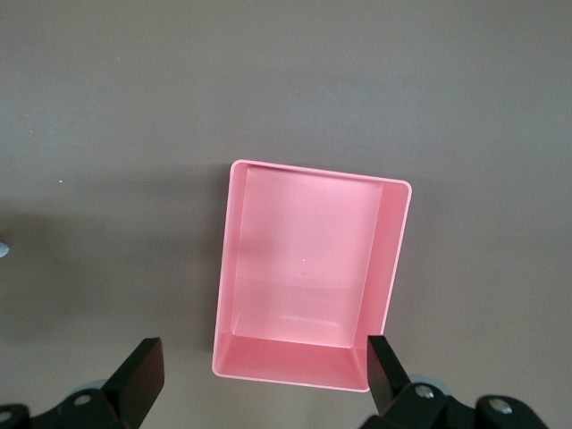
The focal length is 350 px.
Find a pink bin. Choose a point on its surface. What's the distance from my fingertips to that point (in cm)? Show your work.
Where the fingertips would meet: at (265, 341), depth ~ 16.4 cm
Pink bin: at (313, 236), depth ~ 56.7 cm
Ahead = object depth - fingertip depth = 56.7 - 16.4 = 40.3 cm
Right of the fingertips ~ 5.2 cm
Down from the fingertips ~ -2.6 cm
Straight-line distance = sqrt(ahead**2 + right**2 + down**2) = sqrt(40.3**2 + 5.2**2 + (-2.6)**2) = 40.7 cm
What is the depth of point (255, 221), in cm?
56.3
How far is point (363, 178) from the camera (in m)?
0.454
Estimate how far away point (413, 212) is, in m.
0.560
